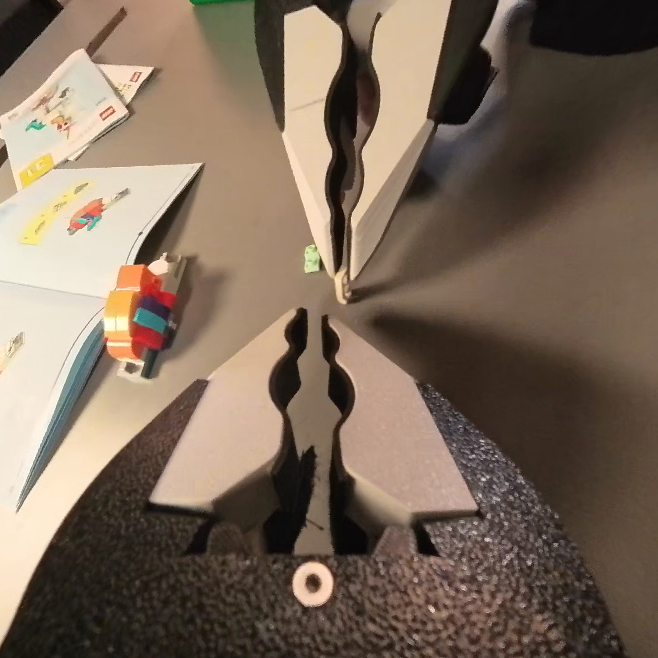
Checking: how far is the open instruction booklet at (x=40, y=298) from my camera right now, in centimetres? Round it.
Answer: 22
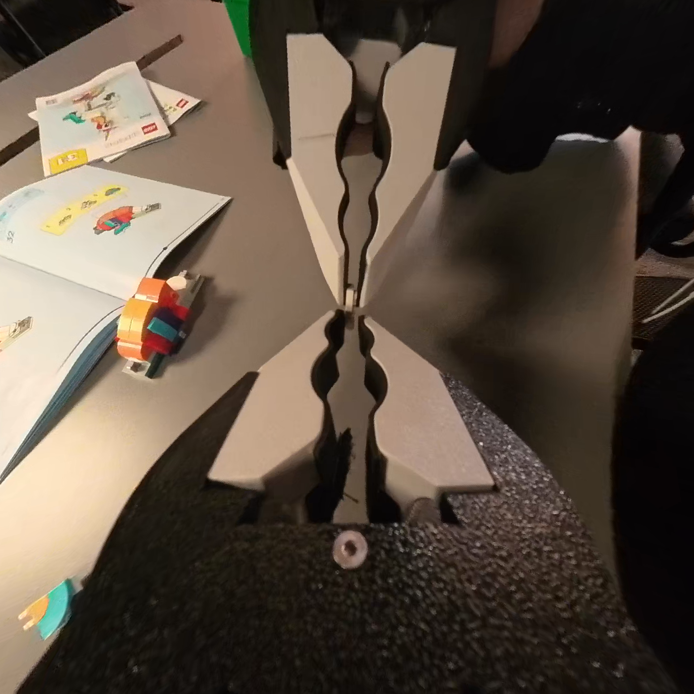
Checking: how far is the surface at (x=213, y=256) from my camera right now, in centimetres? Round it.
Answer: 23
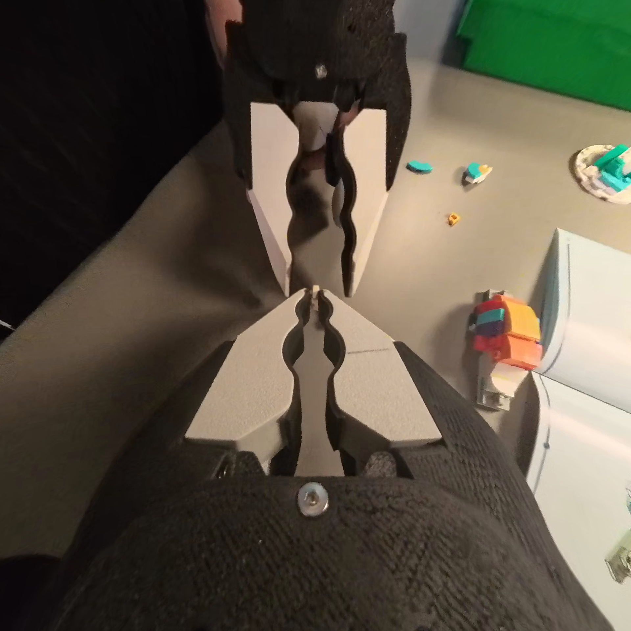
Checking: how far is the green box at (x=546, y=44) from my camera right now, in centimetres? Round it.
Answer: 24
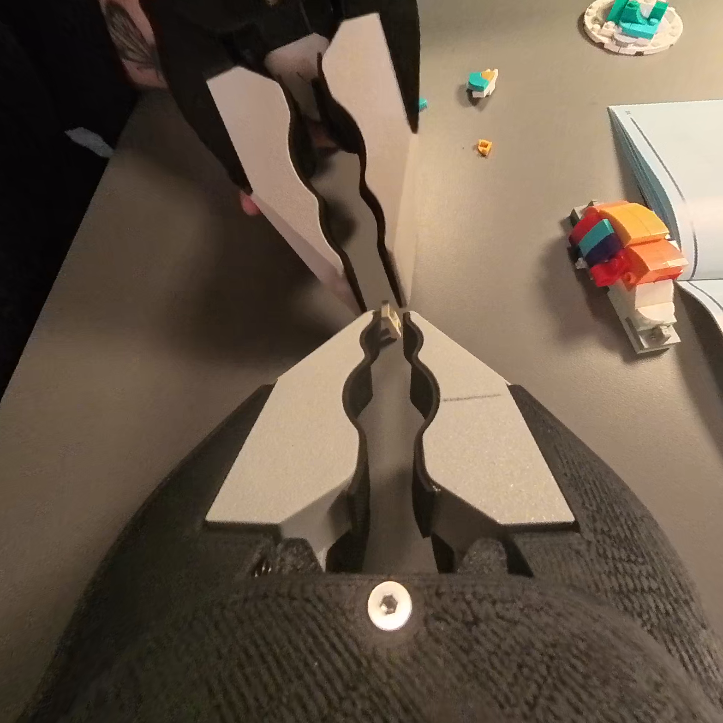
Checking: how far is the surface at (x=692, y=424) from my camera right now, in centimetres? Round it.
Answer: 14
